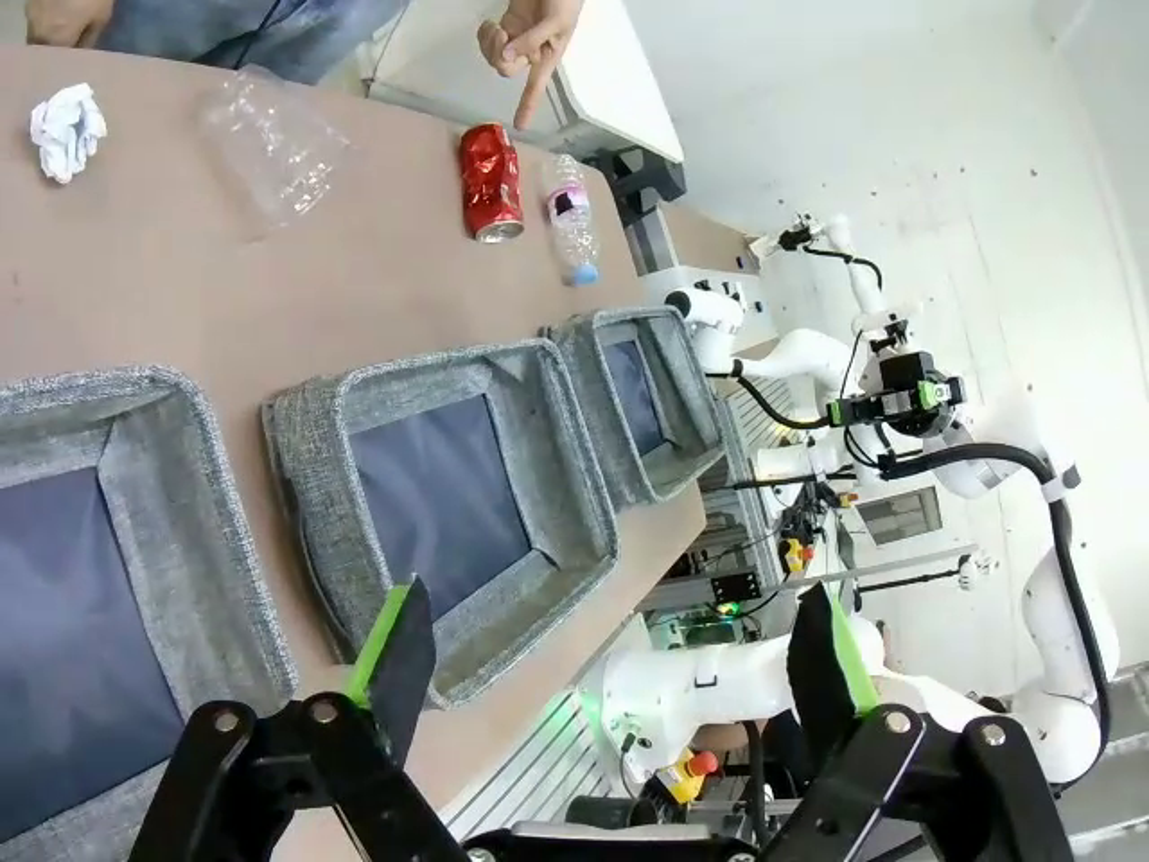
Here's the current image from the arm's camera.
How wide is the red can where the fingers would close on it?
Something like 5.8 centimetres.
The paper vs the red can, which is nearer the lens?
The paper is the nearer one.
